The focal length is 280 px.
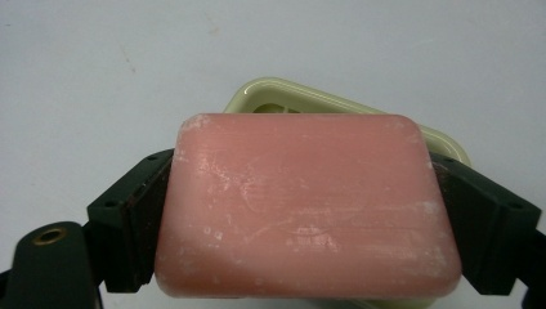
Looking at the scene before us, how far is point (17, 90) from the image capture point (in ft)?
0.737

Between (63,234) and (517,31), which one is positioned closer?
(63,234)

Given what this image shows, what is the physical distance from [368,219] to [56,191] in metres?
0.197

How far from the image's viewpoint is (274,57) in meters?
0.208

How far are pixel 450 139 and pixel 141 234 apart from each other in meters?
0.132

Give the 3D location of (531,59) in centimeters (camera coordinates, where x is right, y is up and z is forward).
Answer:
(16.8, 6.1, 18.1)

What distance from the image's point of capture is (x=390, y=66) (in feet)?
0.630

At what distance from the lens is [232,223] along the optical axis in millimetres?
69

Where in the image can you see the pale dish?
(359, 108)

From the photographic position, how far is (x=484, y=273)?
0.222 ft

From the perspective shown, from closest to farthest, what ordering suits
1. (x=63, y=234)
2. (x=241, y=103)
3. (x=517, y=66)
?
1. (x=63, y=234)
2. (x=241, y=103)
3. (x=517, y=66)

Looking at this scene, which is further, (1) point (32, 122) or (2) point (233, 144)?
(1) point (32, 122)

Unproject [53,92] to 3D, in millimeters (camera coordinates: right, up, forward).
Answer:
(-173, 49, 219)

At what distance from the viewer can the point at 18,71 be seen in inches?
9.24

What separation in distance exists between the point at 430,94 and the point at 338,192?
0.474 feet

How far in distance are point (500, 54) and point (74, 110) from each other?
0.303 m

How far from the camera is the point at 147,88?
209 mm

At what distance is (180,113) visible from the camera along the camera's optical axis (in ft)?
0.639
